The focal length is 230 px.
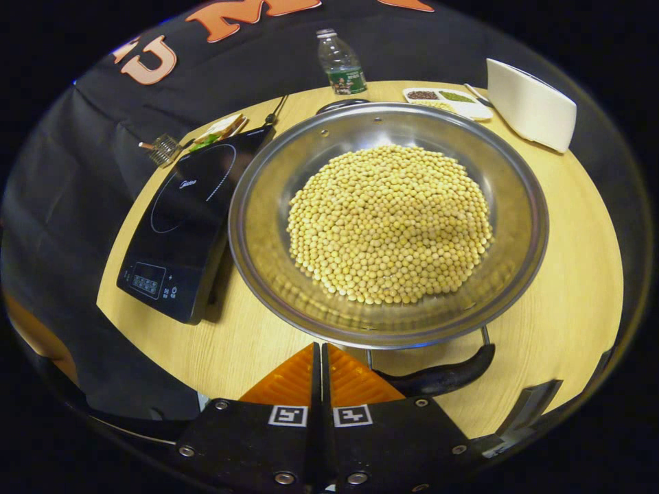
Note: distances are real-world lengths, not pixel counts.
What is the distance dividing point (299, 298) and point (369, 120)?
0.215 meters

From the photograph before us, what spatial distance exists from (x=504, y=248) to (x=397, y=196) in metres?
0.109

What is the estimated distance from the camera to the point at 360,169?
211 millimetres

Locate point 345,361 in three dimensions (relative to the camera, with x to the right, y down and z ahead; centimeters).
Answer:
(1.0, 7.3, 10.8)

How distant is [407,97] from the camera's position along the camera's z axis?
11.29 inches

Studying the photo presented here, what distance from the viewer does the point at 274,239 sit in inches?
7.73

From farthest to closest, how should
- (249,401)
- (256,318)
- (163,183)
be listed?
(163,183), (256,318), (249,401)

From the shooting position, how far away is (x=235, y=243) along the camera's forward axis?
170 millimetres

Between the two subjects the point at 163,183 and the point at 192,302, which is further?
the point at 163,183

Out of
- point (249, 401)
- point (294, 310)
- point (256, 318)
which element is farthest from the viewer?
point (256, 318)

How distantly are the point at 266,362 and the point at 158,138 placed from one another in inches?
25.32

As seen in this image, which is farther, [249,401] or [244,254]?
[244,254]

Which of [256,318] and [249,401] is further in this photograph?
[256,318]

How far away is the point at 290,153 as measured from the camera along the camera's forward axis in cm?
21.2

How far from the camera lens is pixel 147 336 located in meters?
0.203

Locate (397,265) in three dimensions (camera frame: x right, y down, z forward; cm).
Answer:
(5.3, 1.6, 16.3)

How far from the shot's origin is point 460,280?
144 mm

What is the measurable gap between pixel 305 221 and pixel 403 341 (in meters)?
0.145

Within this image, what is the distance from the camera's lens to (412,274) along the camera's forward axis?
15.6 cm

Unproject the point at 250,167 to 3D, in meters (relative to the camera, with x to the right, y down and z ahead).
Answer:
(-0.077, -0.091, 0.196)

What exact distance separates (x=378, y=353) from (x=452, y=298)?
0.071m

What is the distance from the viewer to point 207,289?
17.6cm

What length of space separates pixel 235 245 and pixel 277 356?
0.114 meters
